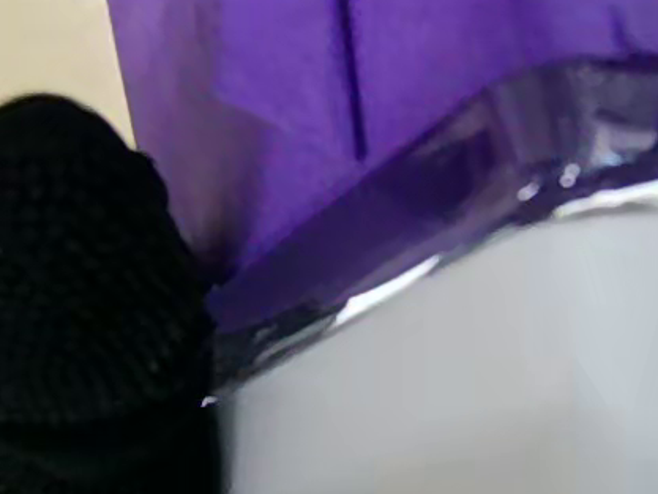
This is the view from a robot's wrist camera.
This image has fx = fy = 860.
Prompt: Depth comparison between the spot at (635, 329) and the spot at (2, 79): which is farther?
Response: spot at (2, 79)

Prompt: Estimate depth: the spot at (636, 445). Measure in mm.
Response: 55

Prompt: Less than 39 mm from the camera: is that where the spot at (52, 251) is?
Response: Nope

